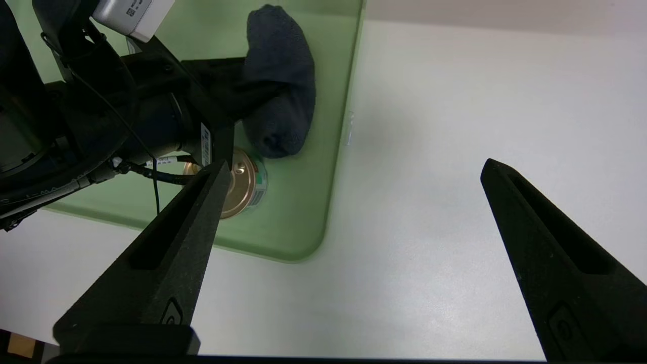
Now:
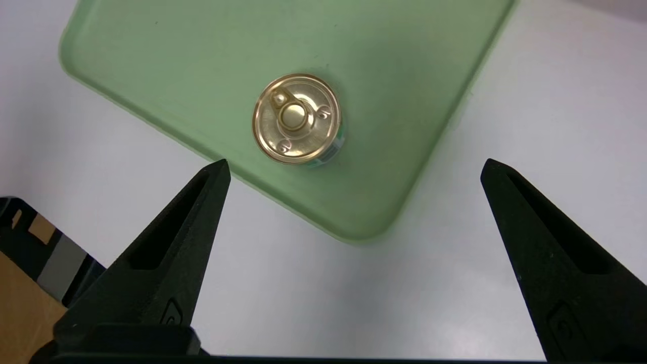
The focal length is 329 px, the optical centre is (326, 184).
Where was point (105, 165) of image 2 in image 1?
[66, 268]
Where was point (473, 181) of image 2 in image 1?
[373, 182]
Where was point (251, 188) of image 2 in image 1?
hidden
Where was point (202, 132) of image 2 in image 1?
[145, 212]
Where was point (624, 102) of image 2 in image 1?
[457, 90]
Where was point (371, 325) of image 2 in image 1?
[334, 321]
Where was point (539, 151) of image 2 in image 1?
[412, 144]
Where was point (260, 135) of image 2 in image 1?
hidden
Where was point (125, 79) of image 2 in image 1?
hidden
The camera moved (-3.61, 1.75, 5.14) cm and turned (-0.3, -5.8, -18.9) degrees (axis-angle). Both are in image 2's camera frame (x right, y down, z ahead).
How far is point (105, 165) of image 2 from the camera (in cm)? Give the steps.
In image 1: (66, 268)
Lens distortion: small
Corrected for the turn = (66, 268) rotated by (0.3, 5.8, 18.9) degrees = (104, 183)
Parallax in y = 183 - 165 = 18 px
Pixels from centre = 183 - 184 = -1 px
Depth = (focal length × move down - pixels from centre × move ahead) / parallax = (329 × 1.75 - (-1) × 5.14) / 18 = (575.75 - (-5.14)) / 18 = 580.89 / 18 = 32.3 cm
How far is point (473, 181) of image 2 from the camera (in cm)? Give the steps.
In image 1: (373, 182)
Lens distortion: small
Corrected for the turn = (373, 182) rotated by (0.3, 5.8, 18.9) degrees = (405, 201)
Parallax in x = 405 - 473 = -68 px
Pixels from centre = 405 - 326 = 79 px
Depth = (focal length × move right - pixels from centre × move ahead) / parallax = (329 × (-3.61) - 79 × 5.14) / (-68) = (-1187.69 - 406.06) / (-68) = -1593.75 / (-68) = 23.4 cm
